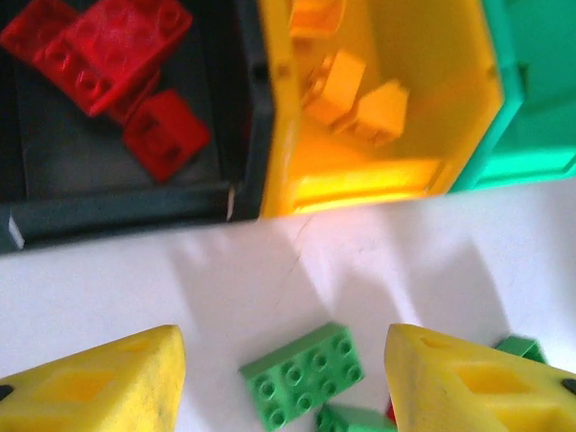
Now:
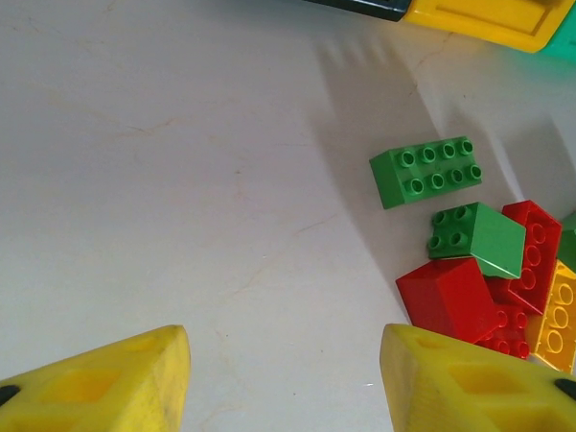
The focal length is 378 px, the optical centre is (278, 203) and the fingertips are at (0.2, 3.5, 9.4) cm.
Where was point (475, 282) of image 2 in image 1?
out of view
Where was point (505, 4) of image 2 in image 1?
[385, 172]
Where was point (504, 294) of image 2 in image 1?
out of view
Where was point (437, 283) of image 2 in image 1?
out of view
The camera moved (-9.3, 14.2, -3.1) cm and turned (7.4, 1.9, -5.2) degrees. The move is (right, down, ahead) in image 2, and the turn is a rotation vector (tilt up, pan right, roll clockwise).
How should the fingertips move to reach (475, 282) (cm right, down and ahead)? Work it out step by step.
In image 1: out of view, so can't triangulate
Estimated depth ≈ 19.7 cm
Right of the camera = (x - centre x) * depth / focal length = (475 - 278) * 19.7 / 378 = 10.3 cm
Down from the camera = (y - centre y) * depth / focal length = (282 - 203) * 19.7 / 378 = 4.1 cm
Offset = (right, down, depth) - fingertips = (10.3, 4.1, 19.7) - (0.2, 3.5, 9.4) = (10.1, 0.6, 10.3) cm
Would the fingertips close on that exact spot? no
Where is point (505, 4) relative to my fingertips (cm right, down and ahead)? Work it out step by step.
In image 1: (385, 172)
Lens distortion: small
Without the rotation = (385, 172) rotated by (-7.4, -1.9, 5.2) degrees = (372, 230)
Disparity in y = 230 - 4 = 226 px
Pixels from centre = 230 - 203 = 27 px
Depth = (focal length * move down - pixels from centre * move ahead) / disparity = (378 * 14.2 - 27 * (-3.1)) / 226 = (5367.6 - (-83.7)) / 226 = 5451.3 / 226 = 24.1 cm
Right of the camera ≈ 14.7 cm
Down from the camera ≈ -12.9 cm
Offset = (right, down, depth) - fingertips = (14.7, -12.9, 24.1) - (0.2, 3.5, 9.4) = (14.5, -16.4, 14.7) cm
Would the fingertips close on that exact spot? no
